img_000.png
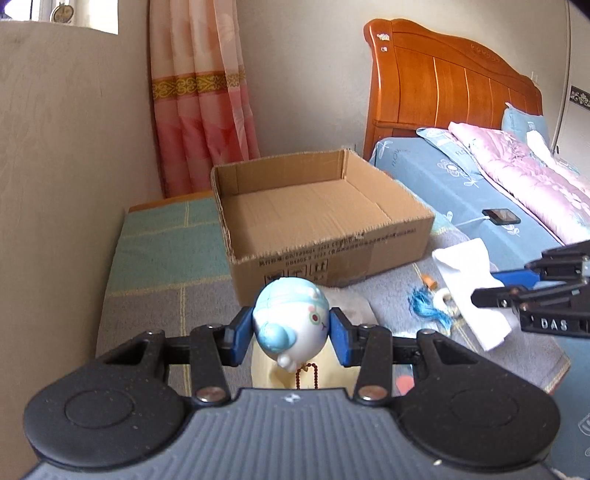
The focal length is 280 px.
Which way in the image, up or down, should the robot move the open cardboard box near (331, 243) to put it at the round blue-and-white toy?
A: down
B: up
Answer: A
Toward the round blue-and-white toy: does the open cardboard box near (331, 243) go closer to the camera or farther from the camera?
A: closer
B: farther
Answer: A
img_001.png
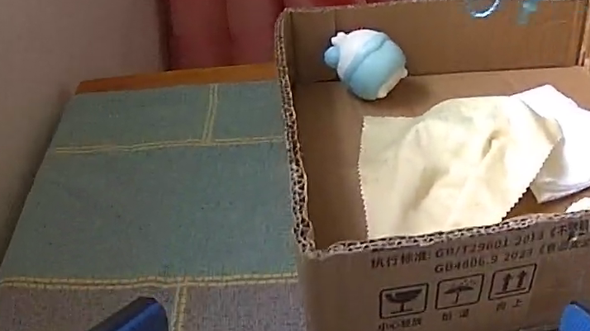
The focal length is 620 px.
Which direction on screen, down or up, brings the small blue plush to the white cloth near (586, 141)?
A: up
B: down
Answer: B
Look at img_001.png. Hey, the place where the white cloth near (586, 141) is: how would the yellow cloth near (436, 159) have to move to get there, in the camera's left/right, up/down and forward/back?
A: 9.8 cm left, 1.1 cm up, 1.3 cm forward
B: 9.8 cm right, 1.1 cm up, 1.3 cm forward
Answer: B
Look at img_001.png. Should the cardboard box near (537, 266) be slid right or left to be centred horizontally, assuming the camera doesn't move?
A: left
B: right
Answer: A
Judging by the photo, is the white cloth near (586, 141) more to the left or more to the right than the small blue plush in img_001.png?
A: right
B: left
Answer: A
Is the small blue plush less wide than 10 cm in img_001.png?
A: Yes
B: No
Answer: A
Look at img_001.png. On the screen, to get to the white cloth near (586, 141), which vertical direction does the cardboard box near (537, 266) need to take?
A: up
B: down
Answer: A
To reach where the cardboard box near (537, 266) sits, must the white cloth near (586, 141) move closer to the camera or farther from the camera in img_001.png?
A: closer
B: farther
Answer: A
